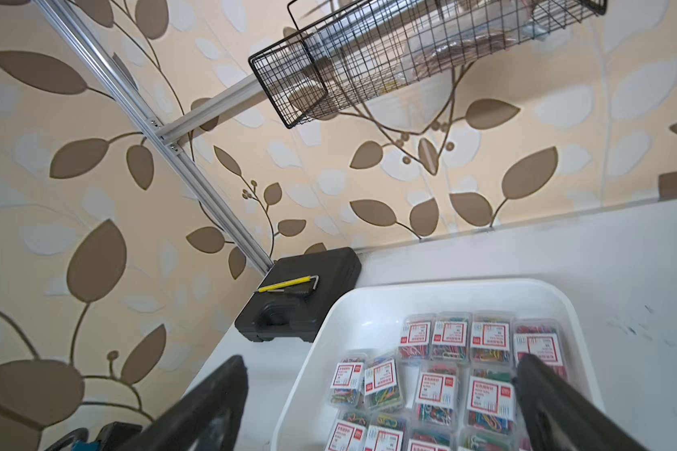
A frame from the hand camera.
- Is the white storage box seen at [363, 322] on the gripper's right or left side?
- Left
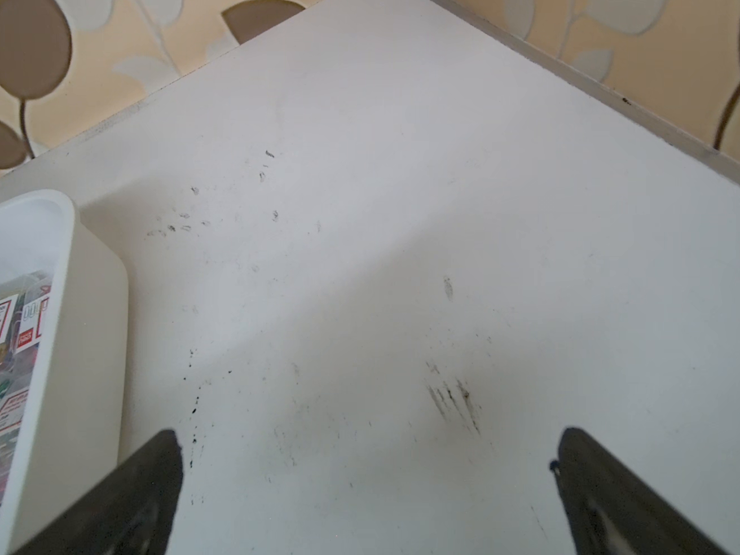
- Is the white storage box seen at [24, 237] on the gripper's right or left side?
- Left
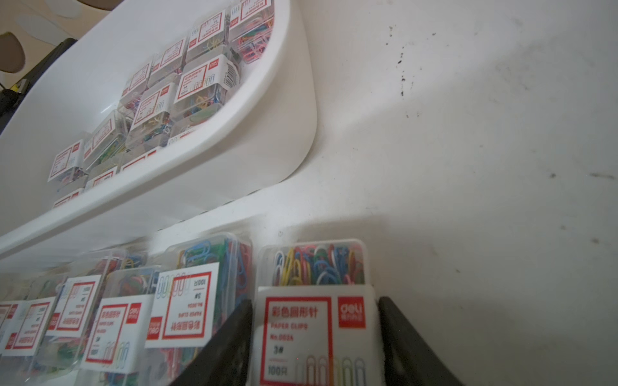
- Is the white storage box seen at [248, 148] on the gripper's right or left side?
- Left
